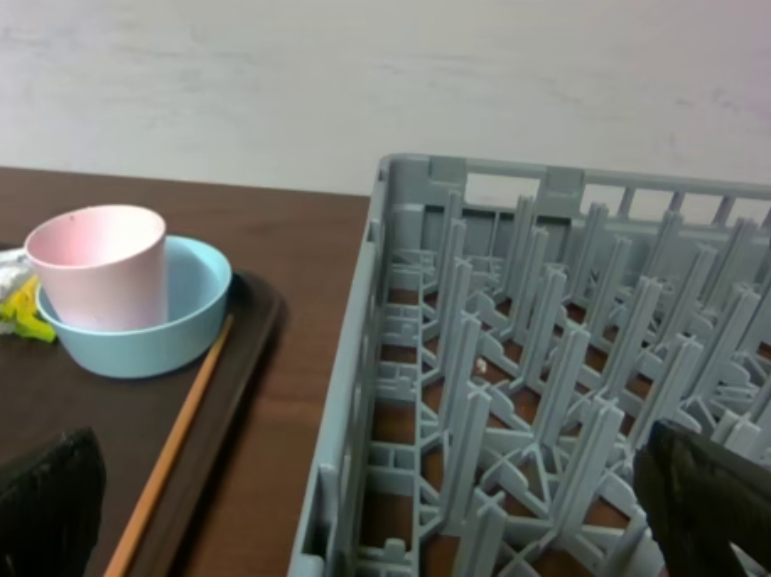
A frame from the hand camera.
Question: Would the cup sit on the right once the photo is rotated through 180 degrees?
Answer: Yes

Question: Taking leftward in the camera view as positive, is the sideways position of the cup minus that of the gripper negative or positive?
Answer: Positive

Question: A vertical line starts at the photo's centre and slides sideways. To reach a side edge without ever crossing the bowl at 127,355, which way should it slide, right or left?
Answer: Right

